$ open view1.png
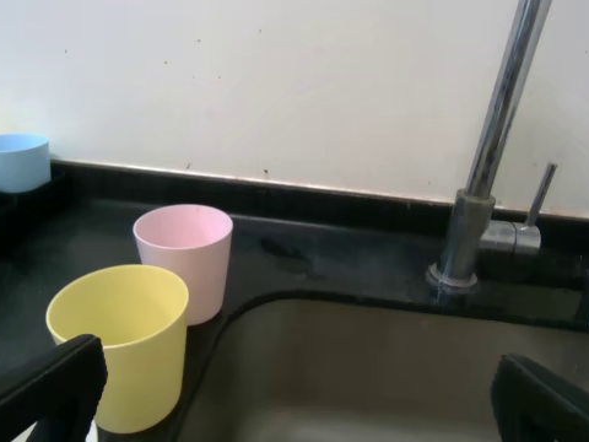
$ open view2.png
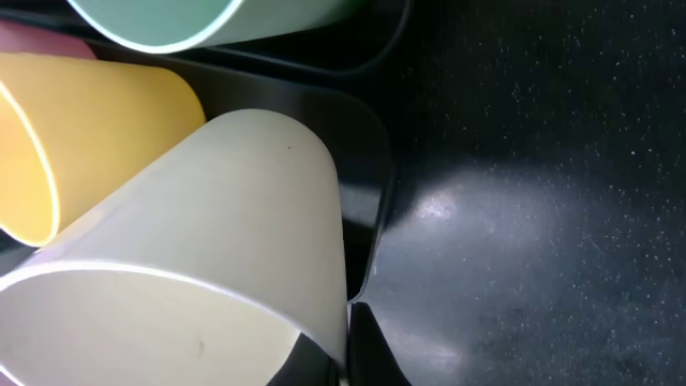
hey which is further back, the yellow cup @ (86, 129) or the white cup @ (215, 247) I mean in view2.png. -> The yellow cup
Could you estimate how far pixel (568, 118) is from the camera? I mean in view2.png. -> Roughly 12.9 cm
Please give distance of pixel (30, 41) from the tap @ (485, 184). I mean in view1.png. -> Roughly 53.6 cm
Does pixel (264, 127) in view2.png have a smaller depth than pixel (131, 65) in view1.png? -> Yes
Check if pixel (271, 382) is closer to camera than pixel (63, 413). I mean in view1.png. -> No
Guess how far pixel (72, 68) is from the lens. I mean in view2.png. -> Roughly 14.1 cm
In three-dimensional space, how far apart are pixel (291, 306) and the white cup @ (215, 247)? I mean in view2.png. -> Roughly 1.8 cm
